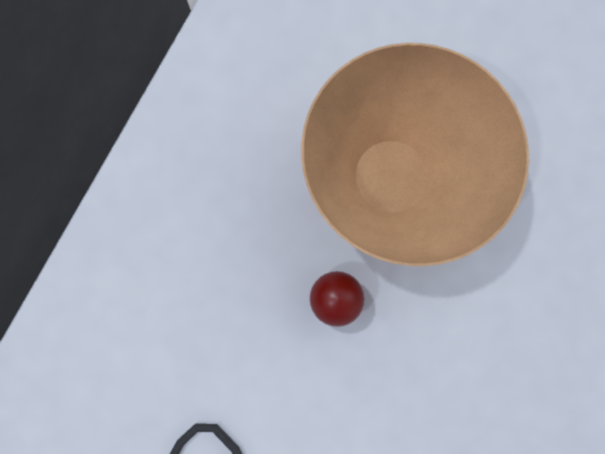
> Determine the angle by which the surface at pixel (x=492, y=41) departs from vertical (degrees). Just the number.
90
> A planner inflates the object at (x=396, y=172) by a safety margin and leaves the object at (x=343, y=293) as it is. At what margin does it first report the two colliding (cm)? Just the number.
3.2
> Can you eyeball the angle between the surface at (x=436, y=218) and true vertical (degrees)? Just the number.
37
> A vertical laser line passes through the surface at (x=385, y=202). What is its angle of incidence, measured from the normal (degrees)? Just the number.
0
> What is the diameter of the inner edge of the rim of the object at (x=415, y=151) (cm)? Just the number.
15.3
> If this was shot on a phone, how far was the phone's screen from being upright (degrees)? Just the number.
83
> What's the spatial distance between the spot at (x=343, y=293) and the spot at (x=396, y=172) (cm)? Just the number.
11.9
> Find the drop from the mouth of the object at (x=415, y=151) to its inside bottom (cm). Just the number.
7.7
